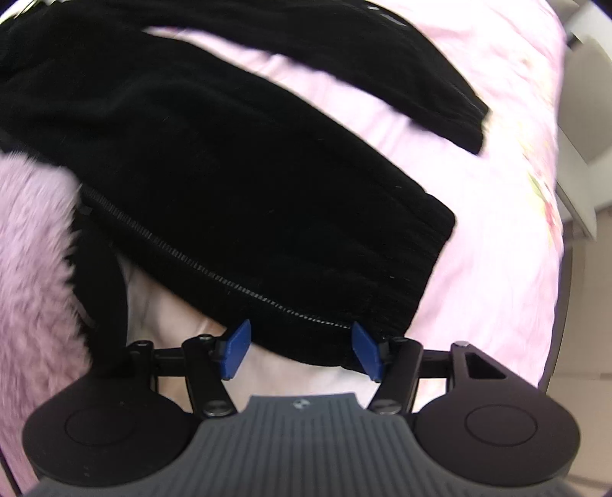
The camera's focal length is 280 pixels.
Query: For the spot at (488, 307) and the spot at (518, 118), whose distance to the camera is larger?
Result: The spot at (518, 118)
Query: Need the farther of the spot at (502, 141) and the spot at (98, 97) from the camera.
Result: The spot at (502, 141)
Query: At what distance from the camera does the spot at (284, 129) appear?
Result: Around 20.0 centimeters
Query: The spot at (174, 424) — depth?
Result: Around 4.8 centimeters
